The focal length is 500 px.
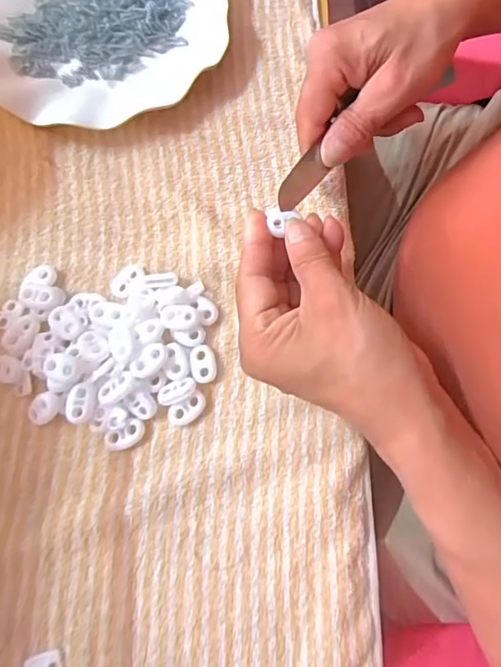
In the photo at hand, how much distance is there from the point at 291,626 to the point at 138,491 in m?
0.110

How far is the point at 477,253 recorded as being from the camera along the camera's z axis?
0.851ft

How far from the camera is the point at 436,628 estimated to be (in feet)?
1.155

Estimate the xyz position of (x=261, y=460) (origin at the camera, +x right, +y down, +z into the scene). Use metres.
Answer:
(0.011, 0.068, 0.318)

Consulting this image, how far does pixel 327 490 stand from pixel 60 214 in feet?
0.805

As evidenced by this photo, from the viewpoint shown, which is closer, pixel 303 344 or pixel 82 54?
pixel 303 344

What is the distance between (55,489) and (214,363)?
0.110 metres

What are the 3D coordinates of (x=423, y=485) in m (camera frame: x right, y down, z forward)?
(0.083, 0.067, 0.242)

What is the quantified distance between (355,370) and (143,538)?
163mm

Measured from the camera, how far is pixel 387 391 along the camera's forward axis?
0.777 feet

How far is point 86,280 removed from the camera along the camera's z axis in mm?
343

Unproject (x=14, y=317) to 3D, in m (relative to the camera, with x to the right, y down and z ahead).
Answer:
(-0.139, -0.018, 0.342)

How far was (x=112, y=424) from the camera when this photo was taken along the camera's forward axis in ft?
1.057

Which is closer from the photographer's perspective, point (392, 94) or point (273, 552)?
point (392, 94)

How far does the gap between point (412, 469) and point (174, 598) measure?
0.156m

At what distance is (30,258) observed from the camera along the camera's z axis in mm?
348

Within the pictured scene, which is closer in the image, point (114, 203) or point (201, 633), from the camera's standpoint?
point (201, 633)

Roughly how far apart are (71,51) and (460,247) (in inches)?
12.29

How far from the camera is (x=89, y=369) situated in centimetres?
32.5

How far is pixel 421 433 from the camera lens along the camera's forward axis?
0.238 metres

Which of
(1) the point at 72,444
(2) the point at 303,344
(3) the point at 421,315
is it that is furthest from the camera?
(1) the point at 72,444

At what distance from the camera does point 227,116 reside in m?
0.344

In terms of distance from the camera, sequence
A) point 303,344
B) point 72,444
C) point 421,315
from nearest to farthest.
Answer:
point 303,344 < point 421,315 < point 72,444
